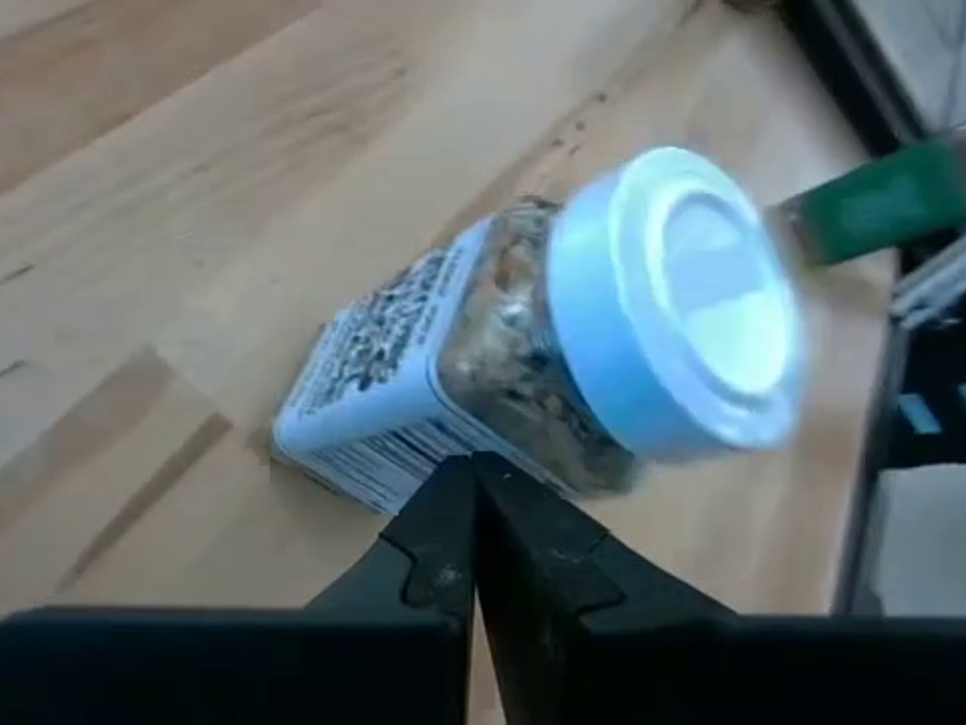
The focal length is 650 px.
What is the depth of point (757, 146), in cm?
35.2
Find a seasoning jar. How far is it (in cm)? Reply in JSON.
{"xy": [580, 345], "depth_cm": 8.4}
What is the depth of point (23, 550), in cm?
12.9
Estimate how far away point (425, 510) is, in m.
0.081
